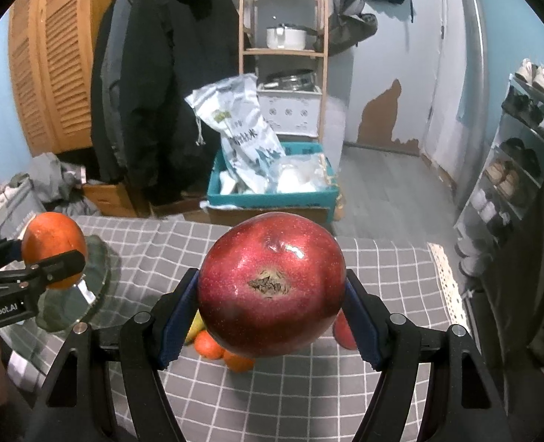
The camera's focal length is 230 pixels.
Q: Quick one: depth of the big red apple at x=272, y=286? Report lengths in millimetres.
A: About 80 mm from the camera.
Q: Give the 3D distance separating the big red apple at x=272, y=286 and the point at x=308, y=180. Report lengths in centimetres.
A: 55.8 cm
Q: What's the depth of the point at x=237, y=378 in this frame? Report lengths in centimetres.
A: It's about 26.3 cm away.
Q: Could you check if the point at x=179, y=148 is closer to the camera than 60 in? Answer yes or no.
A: yes
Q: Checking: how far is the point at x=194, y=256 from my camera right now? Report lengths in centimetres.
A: 40.6 cm.
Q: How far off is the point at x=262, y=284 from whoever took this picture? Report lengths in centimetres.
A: That's 8.1 cm.
